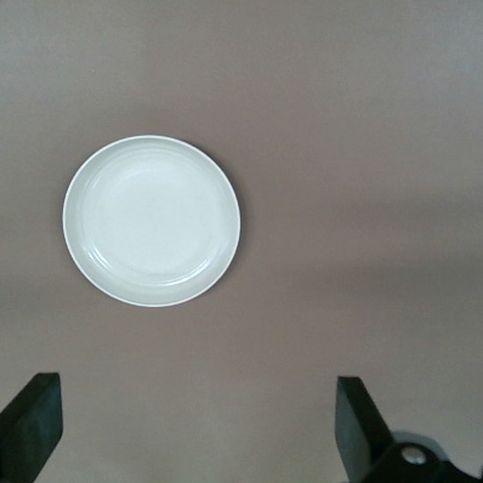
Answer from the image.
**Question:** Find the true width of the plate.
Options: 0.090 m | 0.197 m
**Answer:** 0.197 m

